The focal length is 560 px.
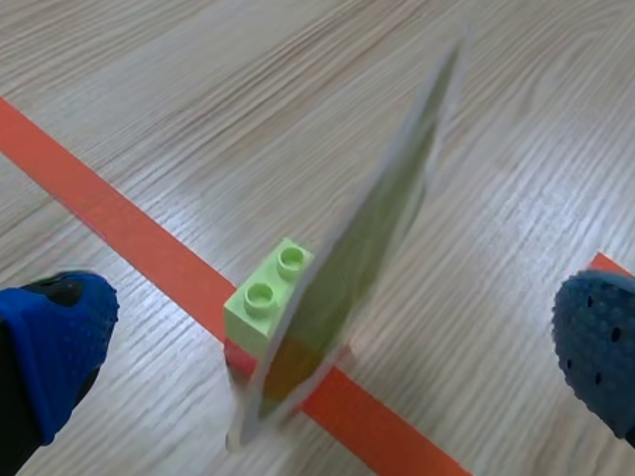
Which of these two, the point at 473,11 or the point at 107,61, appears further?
the point at 473,11

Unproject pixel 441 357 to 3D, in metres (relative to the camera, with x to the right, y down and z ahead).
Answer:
(0.045, 0.043, 0.200)

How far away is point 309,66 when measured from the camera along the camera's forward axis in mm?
288

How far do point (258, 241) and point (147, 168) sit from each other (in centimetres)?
6.1

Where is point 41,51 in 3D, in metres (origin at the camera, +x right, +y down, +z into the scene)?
(-0.137, -0.093, 0.273)

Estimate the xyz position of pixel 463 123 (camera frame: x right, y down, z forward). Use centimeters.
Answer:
(7.1, -5.6, 27.7)

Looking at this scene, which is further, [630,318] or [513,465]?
[513,465]

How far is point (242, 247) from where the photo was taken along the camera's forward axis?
0.218 meters

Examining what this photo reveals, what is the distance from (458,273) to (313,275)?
125 millimetres

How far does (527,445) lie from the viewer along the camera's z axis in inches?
7.25

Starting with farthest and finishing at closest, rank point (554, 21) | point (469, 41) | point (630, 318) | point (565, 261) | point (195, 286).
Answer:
point (554, 21) > point (469, 41) > point (565, 261) > point (195, 286) > point (630, 318)

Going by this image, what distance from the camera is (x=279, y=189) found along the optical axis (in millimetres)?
238

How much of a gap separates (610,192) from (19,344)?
0.257 metres

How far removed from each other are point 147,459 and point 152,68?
19.0cm

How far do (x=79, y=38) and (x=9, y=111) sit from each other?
60 mm

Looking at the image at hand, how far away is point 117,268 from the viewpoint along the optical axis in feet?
0.674

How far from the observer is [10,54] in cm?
26.9

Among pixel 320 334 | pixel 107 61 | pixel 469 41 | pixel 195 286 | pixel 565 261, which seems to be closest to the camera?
pixel 320 334

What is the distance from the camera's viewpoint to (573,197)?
0.836ft

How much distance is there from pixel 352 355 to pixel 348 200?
0.071 metres

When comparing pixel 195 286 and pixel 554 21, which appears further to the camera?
pixel 554 21

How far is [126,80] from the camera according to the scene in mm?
267

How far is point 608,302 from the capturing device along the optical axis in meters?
0.097
